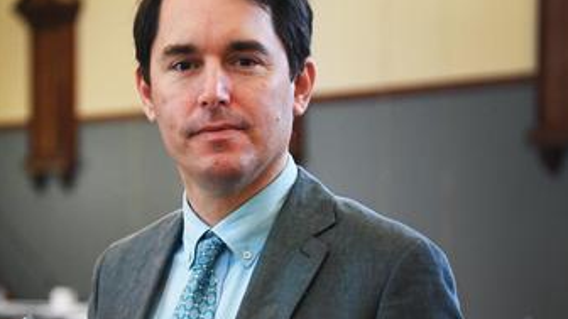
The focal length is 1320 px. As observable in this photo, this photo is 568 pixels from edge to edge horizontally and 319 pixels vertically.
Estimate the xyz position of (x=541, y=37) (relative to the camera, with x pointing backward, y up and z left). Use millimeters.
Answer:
(-6261, 567, -1201)

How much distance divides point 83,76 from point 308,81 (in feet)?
13.0

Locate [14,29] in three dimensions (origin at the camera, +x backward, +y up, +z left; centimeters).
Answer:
(-671, 66, 137)

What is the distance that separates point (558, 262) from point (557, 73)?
1.03m

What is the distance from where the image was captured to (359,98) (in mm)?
4988

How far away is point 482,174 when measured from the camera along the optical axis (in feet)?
19.3

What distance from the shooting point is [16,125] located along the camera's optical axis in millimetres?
6371

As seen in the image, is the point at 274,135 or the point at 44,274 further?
the point at 44,274

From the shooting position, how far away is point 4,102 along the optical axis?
6.84m

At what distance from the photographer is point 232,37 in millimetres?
1408

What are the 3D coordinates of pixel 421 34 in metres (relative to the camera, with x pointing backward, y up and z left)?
(-4.92, 0.46, -0.51)

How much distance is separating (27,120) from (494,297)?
2.36 meters

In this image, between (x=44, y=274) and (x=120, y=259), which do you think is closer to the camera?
(x=120, y=259)

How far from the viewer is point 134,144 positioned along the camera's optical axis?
510 centimetres

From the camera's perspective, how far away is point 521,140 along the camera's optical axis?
645 centimetres

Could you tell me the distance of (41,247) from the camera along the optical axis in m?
6.16

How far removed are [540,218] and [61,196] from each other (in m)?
2.27

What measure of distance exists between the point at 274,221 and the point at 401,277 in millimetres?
184

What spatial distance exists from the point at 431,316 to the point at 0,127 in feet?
18.0

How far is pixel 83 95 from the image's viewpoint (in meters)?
5.41

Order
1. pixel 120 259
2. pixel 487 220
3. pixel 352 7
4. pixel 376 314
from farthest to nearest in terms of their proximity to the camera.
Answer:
pixel 487 220, pixel 352 7, pixel 120 259, pixel 376 314

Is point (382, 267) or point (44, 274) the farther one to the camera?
point (44, 274)

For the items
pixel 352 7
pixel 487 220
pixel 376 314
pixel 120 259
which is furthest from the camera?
pixel 487 220
